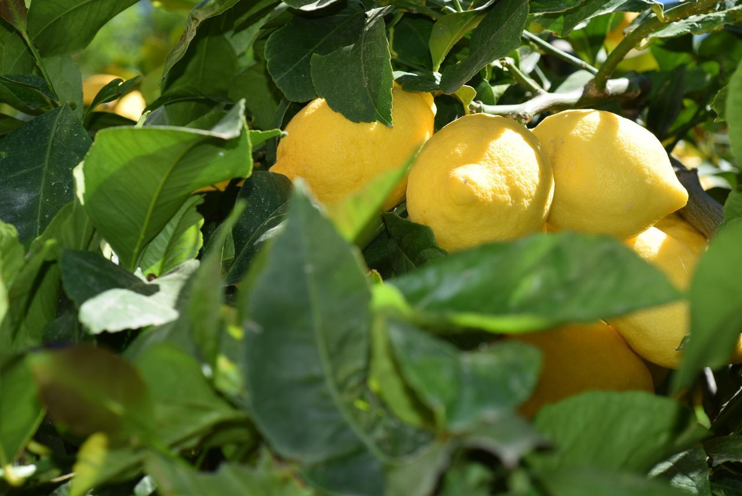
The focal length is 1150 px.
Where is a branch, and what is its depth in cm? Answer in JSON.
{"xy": [567, 98], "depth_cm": 64.0}
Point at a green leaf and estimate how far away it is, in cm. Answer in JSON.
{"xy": [535, 284], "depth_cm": 39.1}
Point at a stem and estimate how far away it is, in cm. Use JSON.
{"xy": [558, 52], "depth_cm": 68.1}
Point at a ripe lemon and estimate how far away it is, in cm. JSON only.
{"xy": [352, 146], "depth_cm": 55.5}
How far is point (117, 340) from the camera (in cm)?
48.3
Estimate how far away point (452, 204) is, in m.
0.51
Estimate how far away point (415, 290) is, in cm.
40.6
